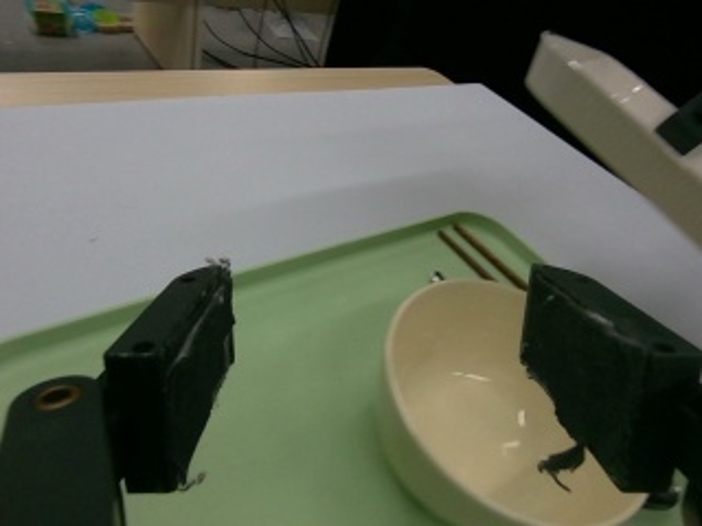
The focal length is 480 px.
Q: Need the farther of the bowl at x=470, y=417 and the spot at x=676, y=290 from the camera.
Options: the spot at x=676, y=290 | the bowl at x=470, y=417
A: the spot at x=676, y=290
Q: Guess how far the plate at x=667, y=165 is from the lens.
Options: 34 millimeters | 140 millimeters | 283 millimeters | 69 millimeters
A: 283 millimeters
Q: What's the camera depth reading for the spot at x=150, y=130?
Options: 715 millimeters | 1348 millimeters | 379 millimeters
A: 379 millimeters
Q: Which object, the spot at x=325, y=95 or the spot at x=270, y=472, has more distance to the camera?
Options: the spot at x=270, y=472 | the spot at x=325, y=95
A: the spot at x=325, y=95
